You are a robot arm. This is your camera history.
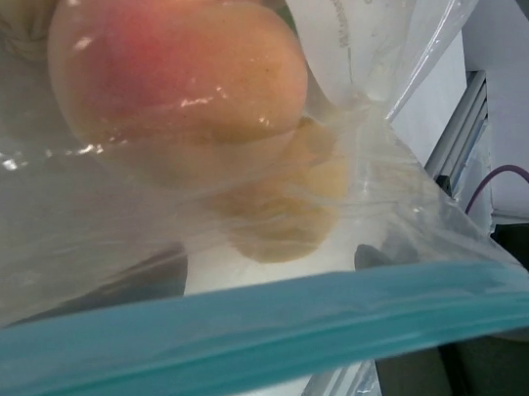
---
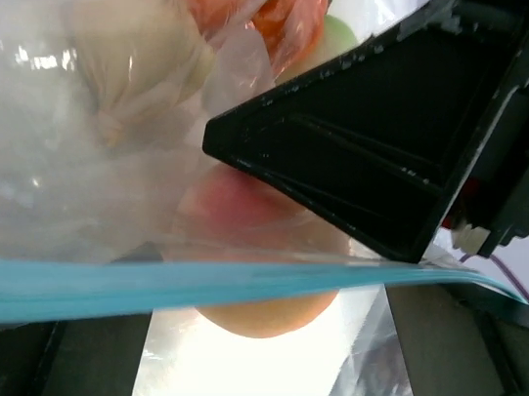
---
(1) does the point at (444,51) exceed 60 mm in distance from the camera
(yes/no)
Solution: Yes.
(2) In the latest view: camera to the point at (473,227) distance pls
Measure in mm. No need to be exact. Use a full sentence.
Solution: The point at (473,227) sits 105 mm from the camera.
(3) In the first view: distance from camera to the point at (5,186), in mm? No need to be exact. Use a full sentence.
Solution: The camera sees the point at (5,186) at a depth of 121 mm.
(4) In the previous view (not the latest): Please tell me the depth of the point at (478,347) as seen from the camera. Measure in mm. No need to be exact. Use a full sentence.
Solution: The distance between the lens and the point at (478,347) is 60 mm.
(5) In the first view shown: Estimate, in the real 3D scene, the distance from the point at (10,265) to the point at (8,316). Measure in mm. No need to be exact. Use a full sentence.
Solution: The real-world distance between the point at (10,265) and the point at (8,316) is approximately 18 mm.
